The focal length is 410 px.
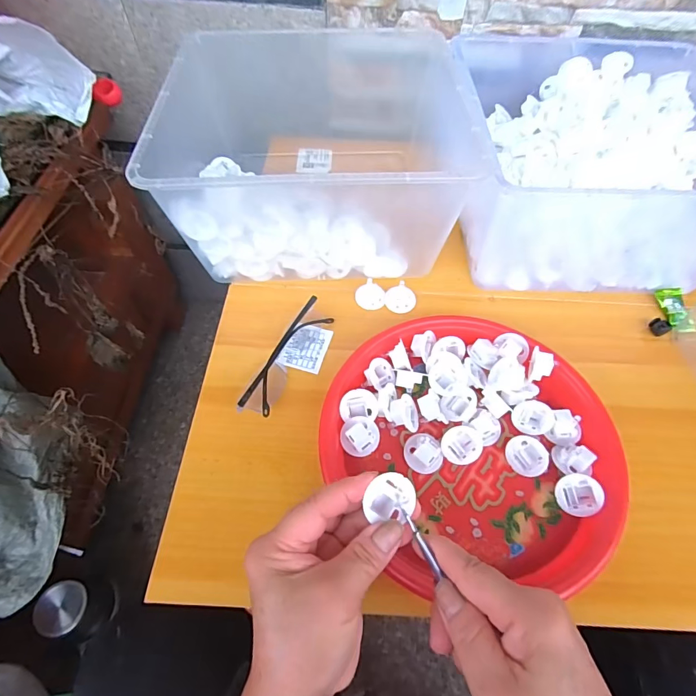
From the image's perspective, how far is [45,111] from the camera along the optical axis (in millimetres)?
503

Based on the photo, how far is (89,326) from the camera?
58.2cm

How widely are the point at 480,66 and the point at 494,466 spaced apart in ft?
1.78

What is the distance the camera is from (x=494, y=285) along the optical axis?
0.45 m

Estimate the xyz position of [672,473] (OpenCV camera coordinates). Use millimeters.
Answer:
(271, 105, 342)

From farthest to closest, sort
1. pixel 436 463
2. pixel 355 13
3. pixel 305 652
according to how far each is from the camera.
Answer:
pixel 355 13, pixel 436 463, pixel 305 652

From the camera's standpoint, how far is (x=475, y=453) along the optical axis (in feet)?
1.11

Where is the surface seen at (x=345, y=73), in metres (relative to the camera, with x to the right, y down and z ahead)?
(-0.004, -0.392, 0.585)

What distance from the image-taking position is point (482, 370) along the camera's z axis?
380mm

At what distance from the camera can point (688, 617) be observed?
0.29 m

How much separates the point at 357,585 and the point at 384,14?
633 millimetres

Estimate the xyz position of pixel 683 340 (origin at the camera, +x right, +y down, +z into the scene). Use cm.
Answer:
(34.3, -0.8, 41.8)

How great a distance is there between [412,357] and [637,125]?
1.191 ft

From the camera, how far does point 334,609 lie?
20.7 centimetres

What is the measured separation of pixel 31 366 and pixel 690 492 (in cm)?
75.2

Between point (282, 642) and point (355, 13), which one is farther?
point (355, 13)

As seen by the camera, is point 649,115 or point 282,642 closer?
point 282,642

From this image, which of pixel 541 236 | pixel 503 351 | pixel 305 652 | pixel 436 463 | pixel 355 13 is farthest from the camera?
pixel 355 13

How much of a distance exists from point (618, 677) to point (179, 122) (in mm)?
608

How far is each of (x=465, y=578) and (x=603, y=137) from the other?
0.48 meters

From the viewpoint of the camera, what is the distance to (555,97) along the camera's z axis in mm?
485

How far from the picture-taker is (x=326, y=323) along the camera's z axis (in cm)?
42.1

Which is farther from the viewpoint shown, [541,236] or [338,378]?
[541,236]
